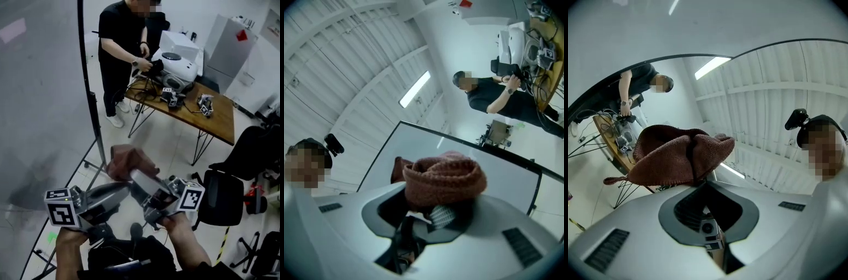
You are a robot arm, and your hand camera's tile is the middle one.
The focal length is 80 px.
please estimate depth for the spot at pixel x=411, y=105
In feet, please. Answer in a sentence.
It's roughly 7.0ft from the lens.
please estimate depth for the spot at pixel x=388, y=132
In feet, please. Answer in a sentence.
It's roughly 6.1ft from the lens.
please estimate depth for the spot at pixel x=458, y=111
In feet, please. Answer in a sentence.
It's roughly 10.9ft from the lens.
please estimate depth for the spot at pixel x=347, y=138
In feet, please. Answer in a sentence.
It's roughly 3.8ft from the lens.
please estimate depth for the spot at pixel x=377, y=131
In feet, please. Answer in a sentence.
It's roughly 5.3ft from the lens.
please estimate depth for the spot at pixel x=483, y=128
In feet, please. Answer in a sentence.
It's roughly 10.8ft from the lens.
